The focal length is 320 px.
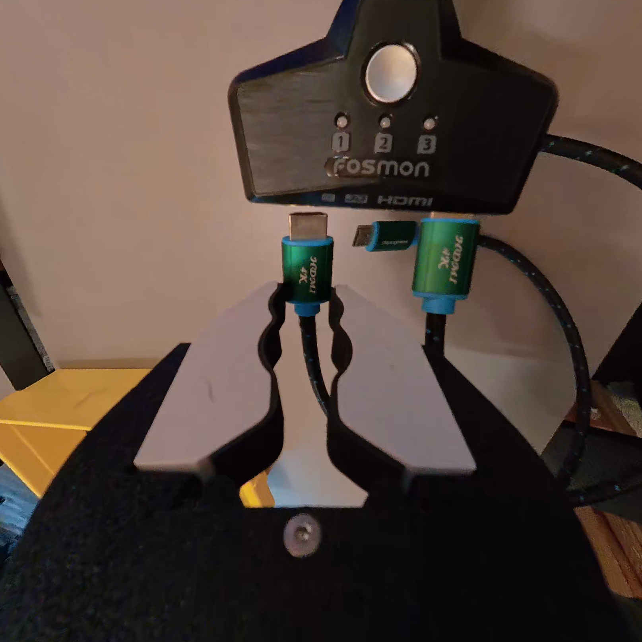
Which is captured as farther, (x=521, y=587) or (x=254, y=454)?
(x=254, y=454)

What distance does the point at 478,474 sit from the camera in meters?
0.06

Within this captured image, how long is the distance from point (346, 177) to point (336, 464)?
3.20 inches

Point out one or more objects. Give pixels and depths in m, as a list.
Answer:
- smaller green plug [386,241]: 0.168 m
- black HDMI switch [390,132]: 0.094 m
- pale table [130,140]: 0.238 m
- green HDMI plug [307,270]: 0.123 m

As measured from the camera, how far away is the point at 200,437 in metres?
0.07

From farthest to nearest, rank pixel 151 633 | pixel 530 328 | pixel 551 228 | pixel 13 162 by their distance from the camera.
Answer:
pixel 13 162 → pixel 530 328 → pixel 551 228 → pixel 151 633

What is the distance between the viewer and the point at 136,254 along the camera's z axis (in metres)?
0.29

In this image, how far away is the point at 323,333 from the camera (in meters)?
0.29

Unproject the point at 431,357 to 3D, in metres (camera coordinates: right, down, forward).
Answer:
(0.030, 0.010, 0.091)

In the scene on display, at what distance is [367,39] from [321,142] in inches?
1.13

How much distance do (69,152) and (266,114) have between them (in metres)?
0.26

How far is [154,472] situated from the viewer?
61 millimetres

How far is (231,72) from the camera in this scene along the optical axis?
201 mm

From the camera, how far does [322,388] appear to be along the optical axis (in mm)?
161

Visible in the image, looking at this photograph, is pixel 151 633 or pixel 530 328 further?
pixel 530 328

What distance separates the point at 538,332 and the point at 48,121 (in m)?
0.41

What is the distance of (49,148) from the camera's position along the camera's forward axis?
0.26 m

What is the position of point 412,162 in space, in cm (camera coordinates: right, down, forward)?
(2.7, -4.7, 9.6)
